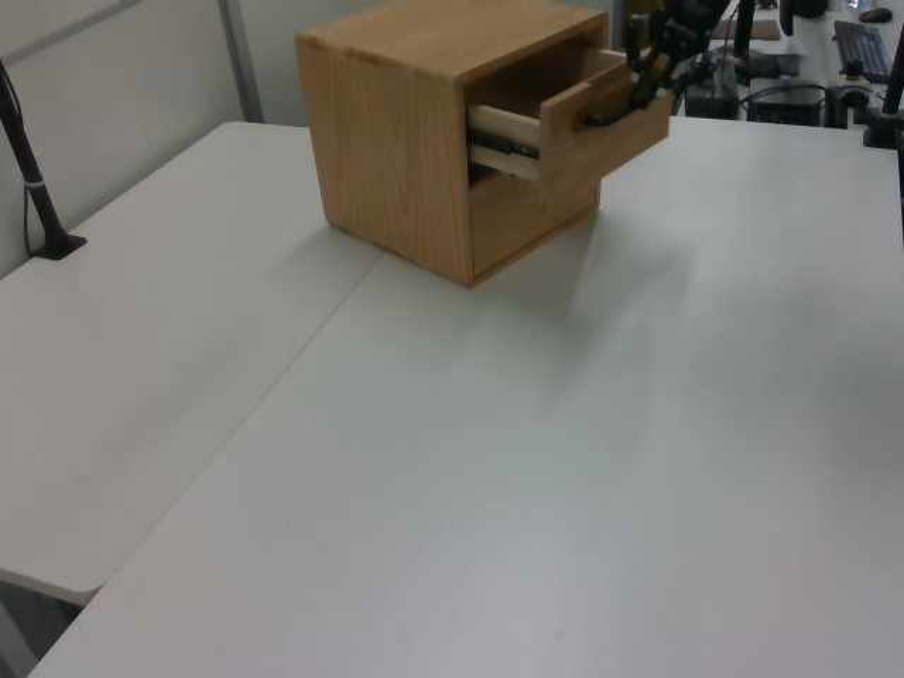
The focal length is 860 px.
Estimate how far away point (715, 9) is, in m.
1.032
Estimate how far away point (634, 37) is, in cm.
110.0
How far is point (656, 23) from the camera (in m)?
1.082
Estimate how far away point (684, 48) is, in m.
1.080
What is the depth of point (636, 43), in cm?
110.4
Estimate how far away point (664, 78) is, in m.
1.116
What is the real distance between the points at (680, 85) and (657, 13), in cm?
9.6
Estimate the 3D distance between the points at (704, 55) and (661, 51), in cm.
5.3
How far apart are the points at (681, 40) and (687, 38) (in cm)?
0.7
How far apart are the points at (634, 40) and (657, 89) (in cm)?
7.2
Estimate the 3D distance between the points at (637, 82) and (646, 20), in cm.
8.0
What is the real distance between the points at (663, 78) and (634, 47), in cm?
5.4
